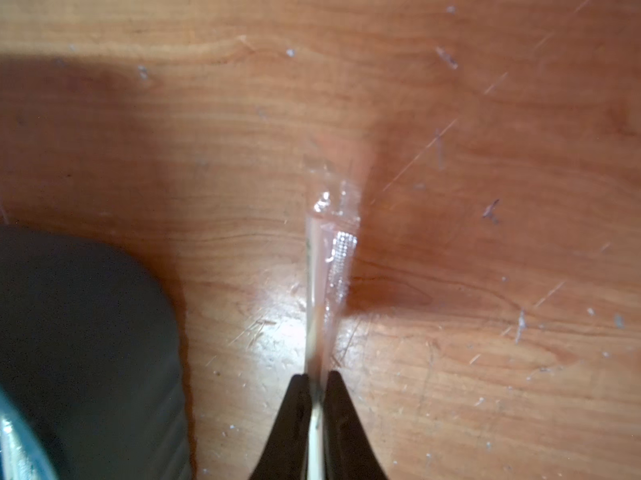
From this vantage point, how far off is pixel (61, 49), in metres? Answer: 0.105 m
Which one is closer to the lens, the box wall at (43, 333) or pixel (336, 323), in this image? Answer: the box wall at (43, 333)
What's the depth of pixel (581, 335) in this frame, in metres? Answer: 0.101 m
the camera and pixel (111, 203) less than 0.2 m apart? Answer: yes
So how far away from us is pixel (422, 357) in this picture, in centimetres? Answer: 11.4 cm
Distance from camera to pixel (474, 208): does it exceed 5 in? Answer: no
